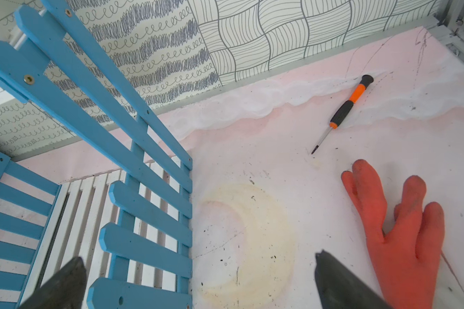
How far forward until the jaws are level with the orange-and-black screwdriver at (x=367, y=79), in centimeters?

28.6 cm

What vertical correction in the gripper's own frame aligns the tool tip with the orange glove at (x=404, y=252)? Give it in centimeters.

10.4 cm down

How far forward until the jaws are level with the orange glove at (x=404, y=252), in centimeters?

9.1 cm

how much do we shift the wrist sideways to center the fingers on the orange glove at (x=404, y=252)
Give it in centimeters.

19.4 cm right

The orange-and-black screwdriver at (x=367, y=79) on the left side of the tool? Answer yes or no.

no

